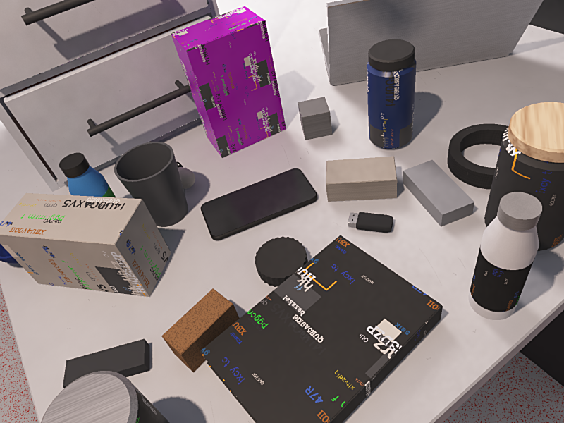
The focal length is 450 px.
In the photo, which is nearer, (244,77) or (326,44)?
(244,77)

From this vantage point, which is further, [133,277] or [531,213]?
[133,277]

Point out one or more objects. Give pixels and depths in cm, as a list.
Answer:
- box [200,328]: 44.0 cm
- block [112,360]: 46.0 cm
- laptop [423,27]: 65.4 cm

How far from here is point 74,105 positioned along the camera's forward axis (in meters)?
0.63

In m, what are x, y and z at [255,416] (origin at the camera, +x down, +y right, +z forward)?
(0.175, -0.023, 0.387)

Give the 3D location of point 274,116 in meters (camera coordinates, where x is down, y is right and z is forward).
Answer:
(-0.144, -0.011, 0.685)

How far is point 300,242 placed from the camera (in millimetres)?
524

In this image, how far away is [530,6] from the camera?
0.64m

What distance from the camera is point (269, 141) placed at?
27.43 inches

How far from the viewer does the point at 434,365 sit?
0.42 metres

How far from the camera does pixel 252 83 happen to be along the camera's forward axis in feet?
2.08

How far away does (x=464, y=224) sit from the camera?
52.5 cm

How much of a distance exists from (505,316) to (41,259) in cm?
50.1

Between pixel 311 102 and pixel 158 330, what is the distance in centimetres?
38.9

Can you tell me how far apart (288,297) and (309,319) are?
3.4 cm

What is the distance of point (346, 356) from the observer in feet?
1.35

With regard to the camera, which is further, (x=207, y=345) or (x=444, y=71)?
(x=444, y=71)

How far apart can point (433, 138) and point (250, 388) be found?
0.43 m
